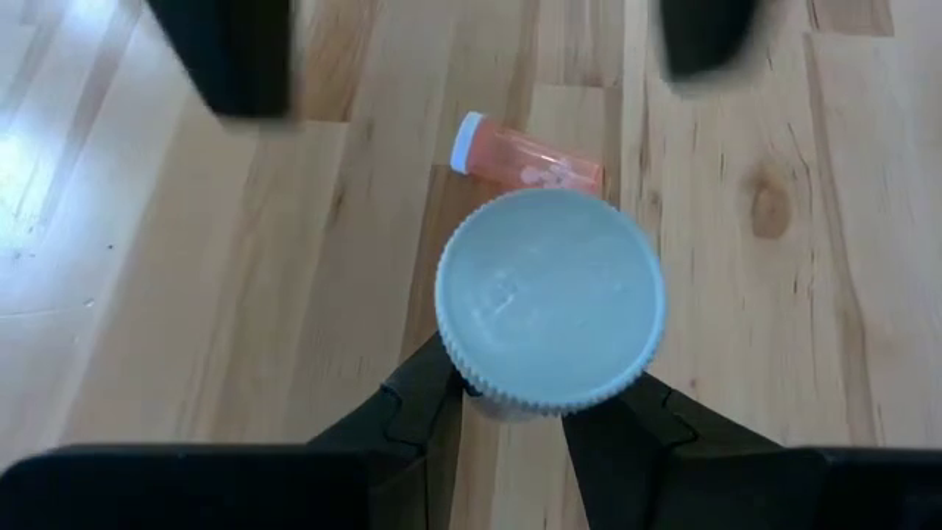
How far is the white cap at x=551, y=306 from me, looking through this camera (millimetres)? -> The depth is 65 millimetres.
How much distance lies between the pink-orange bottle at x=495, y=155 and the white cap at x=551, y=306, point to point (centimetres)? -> I get 15.6 centimetres.
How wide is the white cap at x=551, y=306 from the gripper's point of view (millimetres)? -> Looks like 32 millimetres.
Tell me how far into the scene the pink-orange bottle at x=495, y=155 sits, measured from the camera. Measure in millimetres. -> It's roughly 211 millimetres from the lens.
